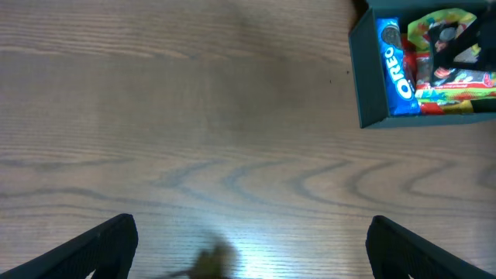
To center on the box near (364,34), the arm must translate right.
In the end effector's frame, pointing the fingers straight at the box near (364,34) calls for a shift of 194 millimeters to the right and 46 millimeters up.
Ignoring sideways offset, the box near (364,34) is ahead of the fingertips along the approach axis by 387 millimeters.
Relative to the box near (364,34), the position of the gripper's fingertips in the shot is lower.
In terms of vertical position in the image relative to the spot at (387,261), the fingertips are further up.
